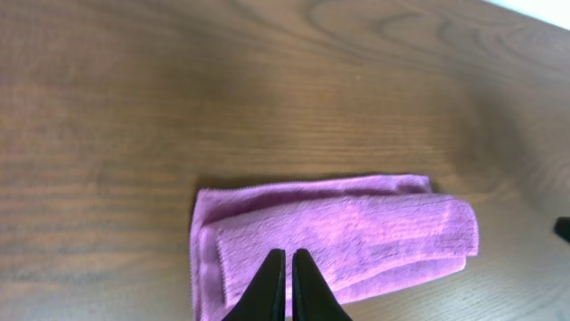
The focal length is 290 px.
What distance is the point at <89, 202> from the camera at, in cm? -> 20.6 cm
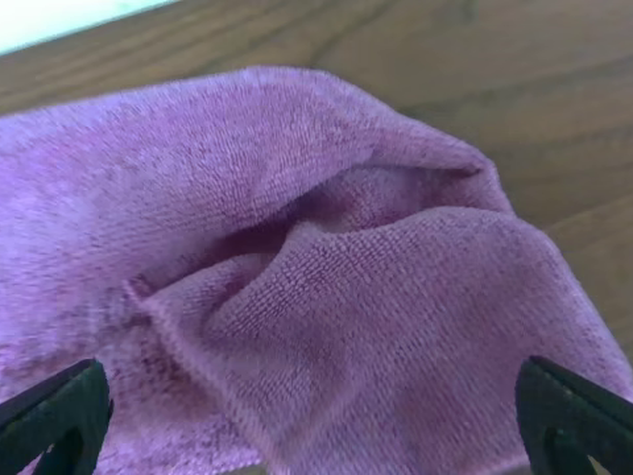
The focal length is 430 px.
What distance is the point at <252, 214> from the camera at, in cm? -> 13.7 cm
